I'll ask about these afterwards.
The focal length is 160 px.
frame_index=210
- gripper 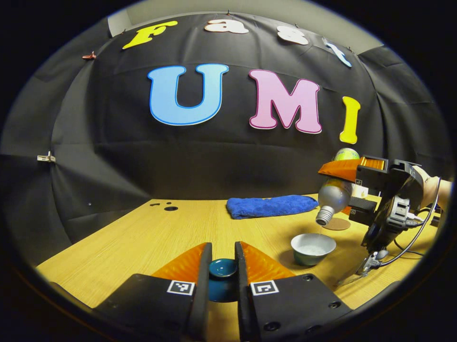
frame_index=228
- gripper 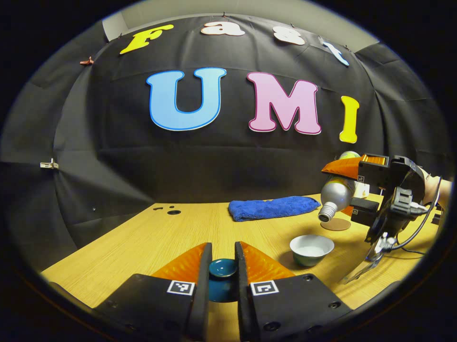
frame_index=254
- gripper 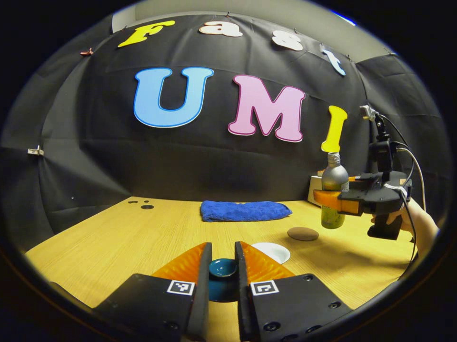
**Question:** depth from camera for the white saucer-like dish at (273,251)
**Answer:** 24.3 centimetres

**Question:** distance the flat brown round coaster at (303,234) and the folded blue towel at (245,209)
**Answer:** 24.1 centimetres

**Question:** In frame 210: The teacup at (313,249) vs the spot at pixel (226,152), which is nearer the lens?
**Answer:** the teacup at (313,249)

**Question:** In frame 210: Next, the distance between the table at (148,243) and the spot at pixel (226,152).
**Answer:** 46.9 centimetres

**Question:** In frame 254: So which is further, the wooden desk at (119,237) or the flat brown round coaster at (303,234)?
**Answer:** the flat brown round coaster

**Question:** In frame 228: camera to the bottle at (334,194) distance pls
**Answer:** 20.8 centimetres

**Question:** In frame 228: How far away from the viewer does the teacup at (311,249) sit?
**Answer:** 22.0 centimetres

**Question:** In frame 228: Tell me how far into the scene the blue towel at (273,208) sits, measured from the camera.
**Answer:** 51.4 centimetres

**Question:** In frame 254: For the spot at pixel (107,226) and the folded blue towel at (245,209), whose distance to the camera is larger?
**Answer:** the folded blue towel at (245,209)

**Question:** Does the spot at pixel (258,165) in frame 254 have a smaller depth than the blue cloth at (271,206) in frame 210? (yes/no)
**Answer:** no

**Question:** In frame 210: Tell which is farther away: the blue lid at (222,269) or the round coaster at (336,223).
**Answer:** the round coaster

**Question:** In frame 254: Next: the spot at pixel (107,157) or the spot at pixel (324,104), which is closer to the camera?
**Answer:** the spot at pixel (107,157)

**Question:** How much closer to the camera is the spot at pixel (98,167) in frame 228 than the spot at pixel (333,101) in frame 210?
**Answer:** 8.1 centimetres

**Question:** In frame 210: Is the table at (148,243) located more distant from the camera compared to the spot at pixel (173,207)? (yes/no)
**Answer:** no

